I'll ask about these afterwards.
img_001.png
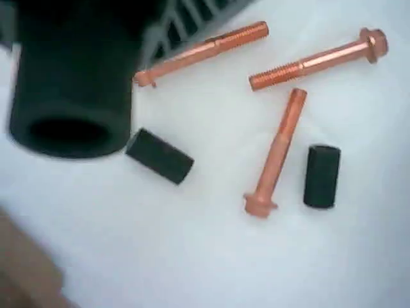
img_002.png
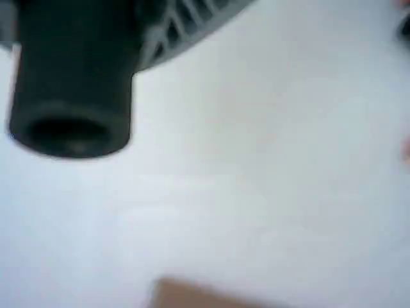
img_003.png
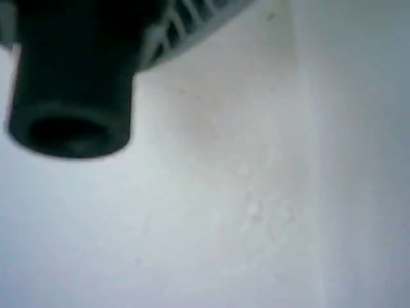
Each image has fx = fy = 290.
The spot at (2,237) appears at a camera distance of 15.8 cm.
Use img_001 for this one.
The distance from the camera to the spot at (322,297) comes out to 28.4 cm.
